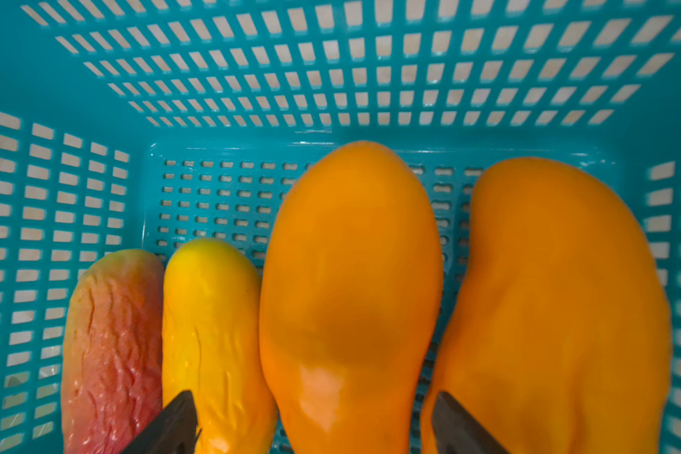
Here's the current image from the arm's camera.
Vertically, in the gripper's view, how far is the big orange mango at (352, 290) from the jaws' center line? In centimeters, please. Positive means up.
2.9
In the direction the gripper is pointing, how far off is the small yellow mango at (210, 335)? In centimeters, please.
3.5
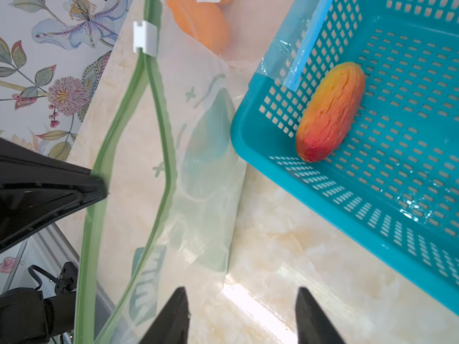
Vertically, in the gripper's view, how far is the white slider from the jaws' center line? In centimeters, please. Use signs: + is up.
9.1
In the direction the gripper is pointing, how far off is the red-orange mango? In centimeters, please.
19.1
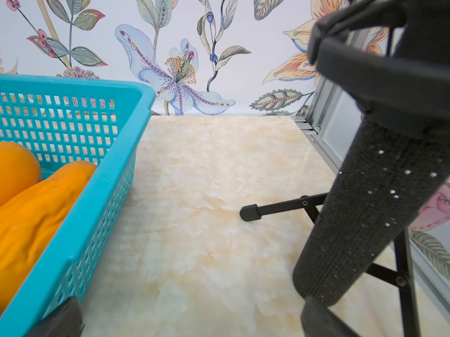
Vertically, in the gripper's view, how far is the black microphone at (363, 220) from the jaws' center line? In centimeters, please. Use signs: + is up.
1.4
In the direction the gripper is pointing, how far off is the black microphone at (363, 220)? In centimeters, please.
4.6
